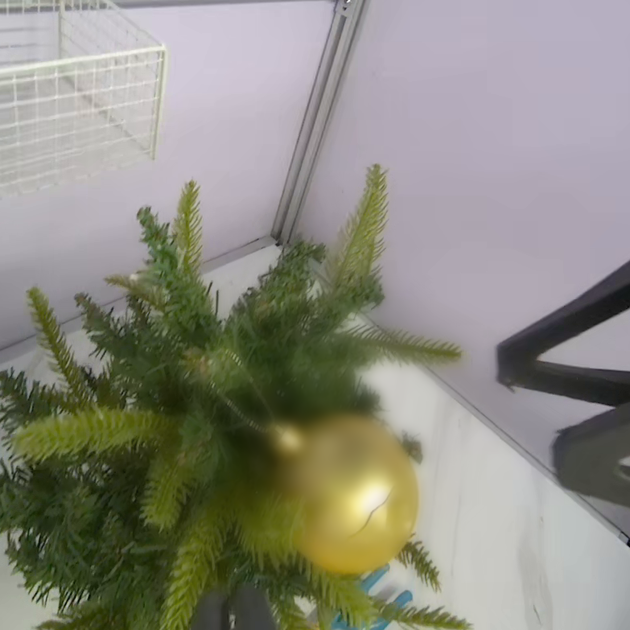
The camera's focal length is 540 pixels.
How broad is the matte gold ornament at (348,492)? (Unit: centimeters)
4.6
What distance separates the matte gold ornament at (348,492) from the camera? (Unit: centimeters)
20.0
